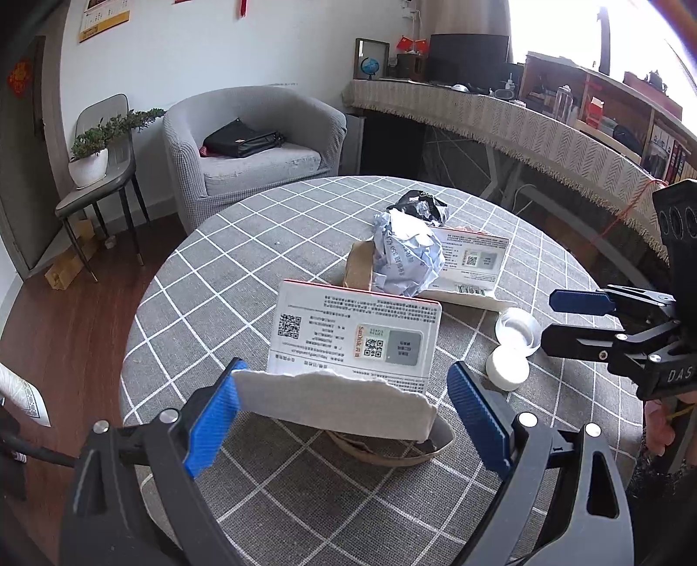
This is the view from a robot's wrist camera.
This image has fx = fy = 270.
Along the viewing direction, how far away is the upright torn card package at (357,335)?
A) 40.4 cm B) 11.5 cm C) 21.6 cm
B
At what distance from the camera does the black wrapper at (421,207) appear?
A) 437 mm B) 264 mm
B
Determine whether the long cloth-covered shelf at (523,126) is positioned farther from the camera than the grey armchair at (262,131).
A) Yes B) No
B
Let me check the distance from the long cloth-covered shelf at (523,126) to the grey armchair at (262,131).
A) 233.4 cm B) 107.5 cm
B
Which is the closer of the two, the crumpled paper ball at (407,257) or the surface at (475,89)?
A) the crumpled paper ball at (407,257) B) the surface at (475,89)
A
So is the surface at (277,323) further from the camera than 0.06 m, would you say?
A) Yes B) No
A
